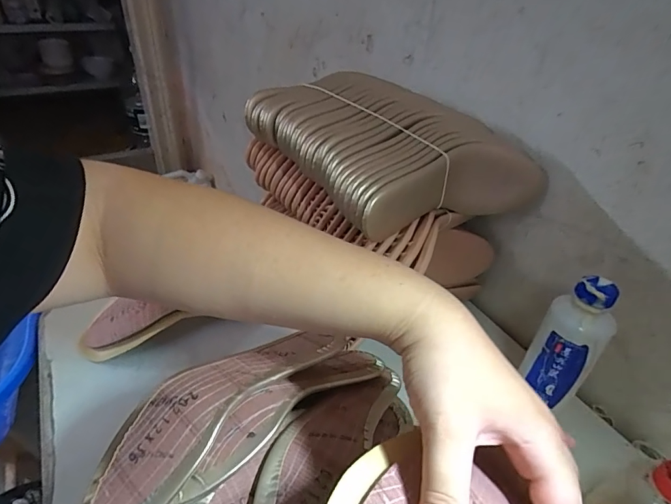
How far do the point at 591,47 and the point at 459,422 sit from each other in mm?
349

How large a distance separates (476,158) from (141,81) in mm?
1754

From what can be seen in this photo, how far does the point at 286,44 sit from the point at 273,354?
759 millimetres

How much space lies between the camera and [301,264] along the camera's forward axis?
24.2 centimetres

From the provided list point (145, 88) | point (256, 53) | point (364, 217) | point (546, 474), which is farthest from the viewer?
point (145, 88)

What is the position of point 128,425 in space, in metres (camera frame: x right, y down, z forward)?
(-0.144, 0.121, 0.289)

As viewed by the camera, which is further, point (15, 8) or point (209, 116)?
point (15, 8)

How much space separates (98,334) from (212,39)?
1.094m

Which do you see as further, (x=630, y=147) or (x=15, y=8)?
(x=15, y=8)

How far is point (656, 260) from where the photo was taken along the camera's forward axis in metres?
0.365

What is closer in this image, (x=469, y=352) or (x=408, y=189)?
(x=469, y=352)

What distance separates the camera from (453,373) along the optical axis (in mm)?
204

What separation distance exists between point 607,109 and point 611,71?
0.031 meters

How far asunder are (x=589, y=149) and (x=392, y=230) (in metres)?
0.203

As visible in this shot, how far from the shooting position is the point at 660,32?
12.38 inches

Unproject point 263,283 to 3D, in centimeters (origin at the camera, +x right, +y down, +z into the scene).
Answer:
(-4.3, 1.8, 24.8)

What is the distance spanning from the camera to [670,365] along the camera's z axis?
38.5 centimetres

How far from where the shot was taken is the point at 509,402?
20.2cm

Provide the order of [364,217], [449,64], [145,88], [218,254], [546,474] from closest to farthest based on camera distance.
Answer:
[546,474] → [218,254] → [364,217] → [449,64] → [145,88]

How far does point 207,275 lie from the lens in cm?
25.4

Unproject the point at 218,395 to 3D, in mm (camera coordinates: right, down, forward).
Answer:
(-82, 101, 292)

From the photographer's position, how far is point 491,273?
1.822ft

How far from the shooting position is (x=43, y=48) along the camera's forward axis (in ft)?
7.175
